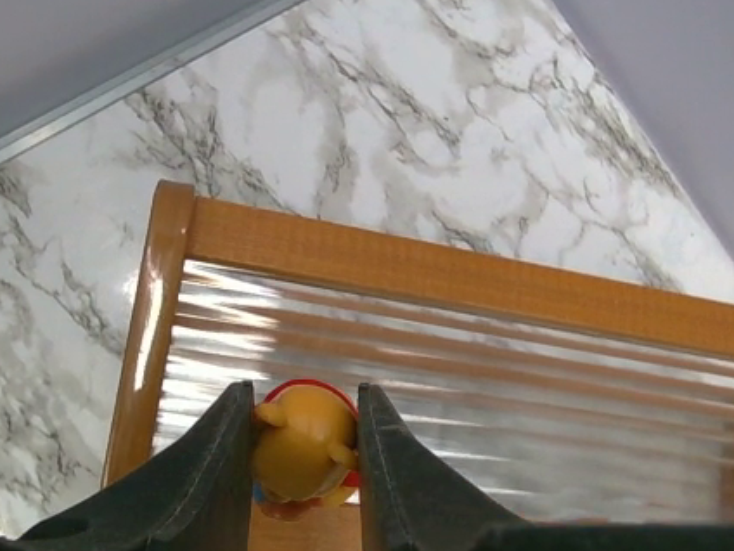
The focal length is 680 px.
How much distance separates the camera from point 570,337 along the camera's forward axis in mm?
237

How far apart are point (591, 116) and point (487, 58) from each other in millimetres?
108

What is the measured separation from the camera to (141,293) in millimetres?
177

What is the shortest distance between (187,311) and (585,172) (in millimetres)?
483

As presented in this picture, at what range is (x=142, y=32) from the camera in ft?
1.657

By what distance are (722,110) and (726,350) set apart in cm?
39.2

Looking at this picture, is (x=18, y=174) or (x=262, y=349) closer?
(x=262, y=349)

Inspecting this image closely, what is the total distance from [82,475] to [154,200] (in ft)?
1.070

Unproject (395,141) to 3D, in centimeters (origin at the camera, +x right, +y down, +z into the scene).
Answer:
(2.2, -10.7, 55.7)

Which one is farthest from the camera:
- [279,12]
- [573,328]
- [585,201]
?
[585,201]

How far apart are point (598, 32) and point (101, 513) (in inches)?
25.13

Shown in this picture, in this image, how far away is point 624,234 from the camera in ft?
1.978

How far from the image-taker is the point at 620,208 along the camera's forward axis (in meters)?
0.608

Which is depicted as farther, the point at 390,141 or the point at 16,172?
the point at 390,141

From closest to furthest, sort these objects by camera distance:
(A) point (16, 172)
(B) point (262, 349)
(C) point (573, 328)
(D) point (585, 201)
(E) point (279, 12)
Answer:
(B) point (262, 349) < (C) point (573, 328) < (A) point (16, 172) < (E) point (279, 12) < (D) point (585, 201)

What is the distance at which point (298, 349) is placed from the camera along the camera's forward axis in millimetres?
215

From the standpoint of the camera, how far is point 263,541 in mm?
187

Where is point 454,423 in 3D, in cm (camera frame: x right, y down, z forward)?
(2.9, 4.9, 22.5)

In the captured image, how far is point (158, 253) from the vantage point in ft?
0.591

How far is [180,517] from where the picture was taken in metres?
0.078

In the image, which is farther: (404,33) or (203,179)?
(404,33)

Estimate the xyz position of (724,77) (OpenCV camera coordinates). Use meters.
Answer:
(0.281, -0.155, 0.554)

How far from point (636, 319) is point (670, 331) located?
0.015 meters
